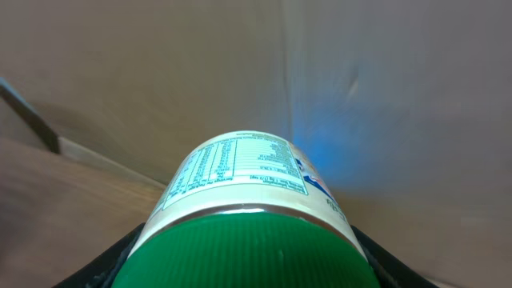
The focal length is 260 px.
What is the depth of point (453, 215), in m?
0.204
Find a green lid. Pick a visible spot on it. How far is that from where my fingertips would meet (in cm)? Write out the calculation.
Where the fingertips would meet: at (253, 238), depth ≈ 9.5 cm
Green lid: at (264, 249), depth ≈ 5.2 cm
Forward = object depth - fingertip depth = 5.2 - 9.5 = -4.3 cm
Right of the fingertips ≈ 0.2 cm
Down from the fingertips ≈ -1.3 cm
Total distance = √(forward² + right² + down²) = √((-4.3)² + 0.2² + (-1.3)²) = 4.5 cm
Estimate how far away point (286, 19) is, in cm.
15.3
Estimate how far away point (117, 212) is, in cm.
41.6
